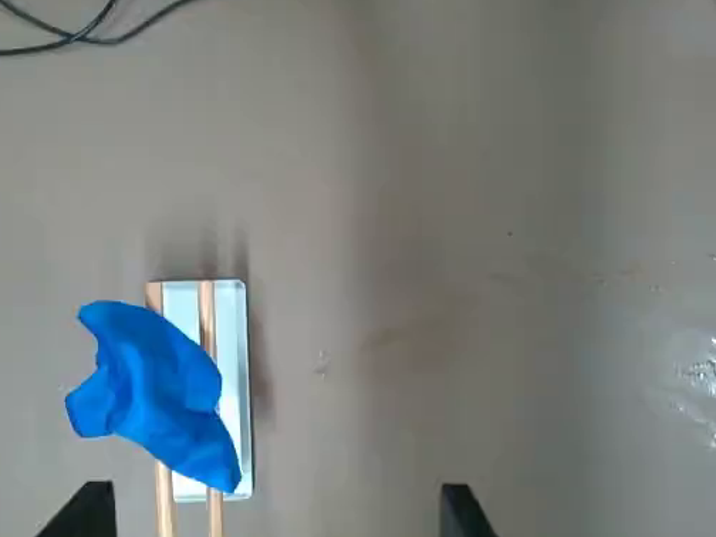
**Fingertips to the small bright blue soft rag located at <152, 394>, what's the distance? No need to be exact. Reply in plain English.**
Distance from the fingertips to the small bright blue soft rag located at <152, 394>: 29 centimeters.

